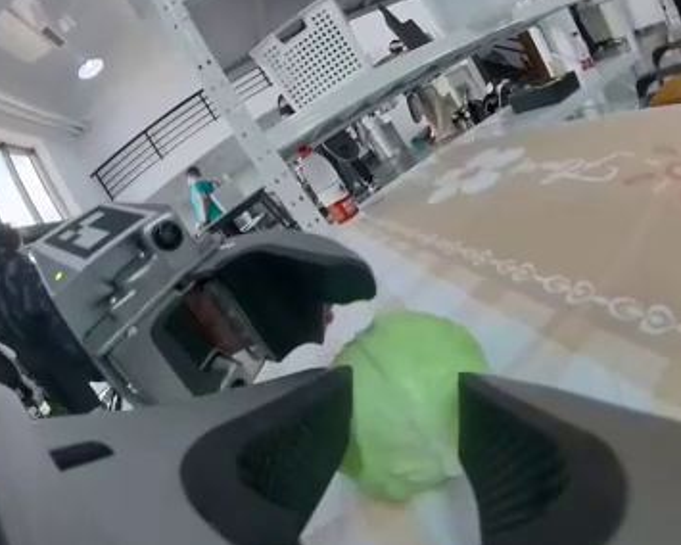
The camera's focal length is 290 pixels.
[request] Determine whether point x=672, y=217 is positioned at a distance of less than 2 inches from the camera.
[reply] no
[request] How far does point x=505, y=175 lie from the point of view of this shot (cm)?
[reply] Point x=505, y=175 sits about 32.5 centimetres away.
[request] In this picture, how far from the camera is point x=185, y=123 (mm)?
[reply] The camera is 5745 millimetres from point x=185, y=123.
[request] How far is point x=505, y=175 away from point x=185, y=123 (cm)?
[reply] The distance is about 726.5 centimetres.
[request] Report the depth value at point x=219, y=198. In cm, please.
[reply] Looks like 254.3 centimetres.
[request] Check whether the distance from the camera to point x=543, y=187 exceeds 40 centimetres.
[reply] no
